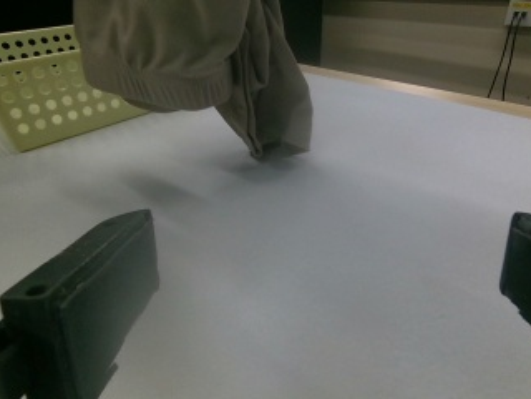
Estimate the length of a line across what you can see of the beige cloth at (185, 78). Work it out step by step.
Physical size ≈ 15.1 cm
Edges: (87, 78), (302, 78)
Size in the image = 302 - 87 = 215 px
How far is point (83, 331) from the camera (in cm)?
5.8
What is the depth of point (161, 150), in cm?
34.7
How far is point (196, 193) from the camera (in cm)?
28.2
